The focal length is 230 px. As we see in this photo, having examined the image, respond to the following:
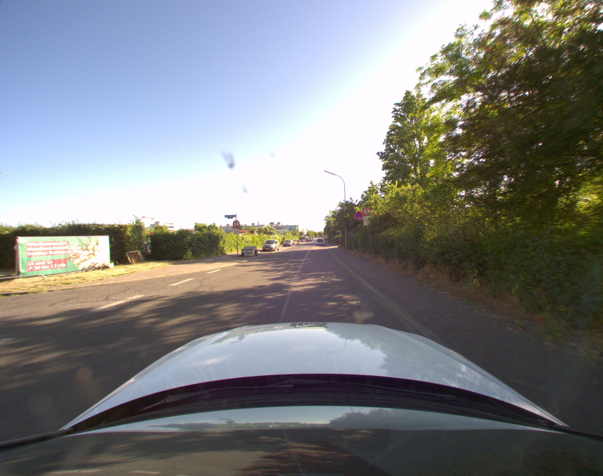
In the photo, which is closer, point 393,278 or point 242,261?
point 393,278

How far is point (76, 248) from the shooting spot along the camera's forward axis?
1162cm

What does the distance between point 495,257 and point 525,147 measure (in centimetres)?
242

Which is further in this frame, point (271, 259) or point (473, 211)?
point (271, 259)

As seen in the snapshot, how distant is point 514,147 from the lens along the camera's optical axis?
3205mm

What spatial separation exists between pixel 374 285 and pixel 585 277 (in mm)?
4242

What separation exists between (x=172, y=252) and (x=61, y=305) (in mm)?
11545

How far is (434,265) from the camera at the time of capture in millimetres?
7170

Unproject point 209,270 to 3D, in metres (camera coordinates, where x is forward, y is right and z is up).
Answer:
(12.02, -5.15, -1.77)

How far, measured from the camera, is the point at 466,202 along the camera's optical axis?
5.34 metres

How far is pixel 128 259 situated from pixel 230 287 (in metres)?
11.8

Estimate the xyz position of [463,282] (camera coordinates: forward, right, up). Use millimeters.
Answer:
(5387, 3778, -1086)

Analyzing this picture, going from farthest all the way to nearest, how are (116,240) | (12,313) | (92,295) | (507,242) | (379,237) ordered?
1. (116,240)
2. (379,237)
3. (92,295)
4. (12,313)
5. (507,242)

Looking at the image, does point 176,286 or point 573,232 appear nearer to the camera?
point 573,232

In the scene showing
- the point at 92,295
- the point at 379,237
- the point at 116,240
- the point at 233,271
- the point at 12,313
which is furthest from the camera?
the point at 116,240

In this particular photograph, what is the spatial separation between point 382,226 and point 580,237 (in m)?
10.2

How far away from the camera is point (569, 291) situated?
332 cm

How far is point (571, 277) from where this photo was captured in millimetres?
3234

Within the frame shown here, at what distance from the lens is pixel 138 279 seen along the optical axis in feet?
32.8

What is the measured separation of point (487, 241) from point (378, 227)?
29.6ft

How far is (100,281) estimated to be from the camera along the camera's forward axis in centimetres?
941

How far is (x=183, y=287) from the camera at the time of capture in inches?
298

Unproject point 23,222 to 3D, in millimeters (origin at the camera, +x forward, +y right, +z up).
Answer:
(14782, -18518, 926)
